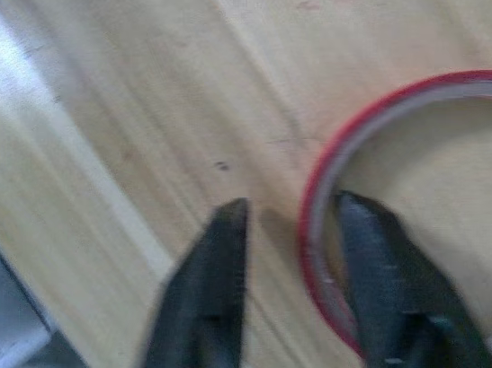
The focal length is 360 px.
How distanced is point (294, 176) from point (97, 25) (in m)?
0.08

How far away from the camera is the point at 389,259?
0.07 metres

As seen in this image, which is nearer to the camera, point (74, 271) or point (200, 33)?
point (200, 33)

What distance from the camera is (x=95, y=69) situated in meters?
0.11

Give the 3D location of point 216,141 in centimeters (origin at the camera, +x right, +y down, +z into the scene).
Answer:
(-0.9, -1.4, 11.1)

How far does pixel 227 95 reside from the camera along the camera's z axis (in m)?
0.11

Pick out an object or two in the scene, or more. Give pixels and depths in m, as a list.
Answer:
- tape (321, 228): 0.107 m

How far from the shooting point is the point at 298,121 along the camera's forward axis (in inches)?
4.19

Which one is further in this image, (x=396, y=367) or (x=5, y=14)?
(x=5, y=14)

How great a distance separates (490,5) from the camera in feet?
0.31

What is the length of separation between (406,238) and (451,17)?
0.07 metres

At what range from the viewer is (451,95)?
0.316 ft

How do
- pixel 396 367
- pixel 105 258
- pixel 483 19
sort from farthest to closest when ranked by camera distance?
pixel 105 258 → pixel 483 19 → pixel 396 367

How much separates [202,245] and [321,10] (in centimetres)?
7.4

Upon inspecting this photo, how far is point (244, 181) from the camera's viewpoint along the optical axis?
0.11 m

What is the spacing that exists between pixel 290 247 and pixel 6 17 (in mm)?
117

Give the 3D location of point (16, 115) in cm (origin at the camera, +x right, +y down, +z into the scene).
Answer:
(-7.6, -2.3, 11.8)

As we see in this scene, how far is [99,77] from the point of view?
113 mm
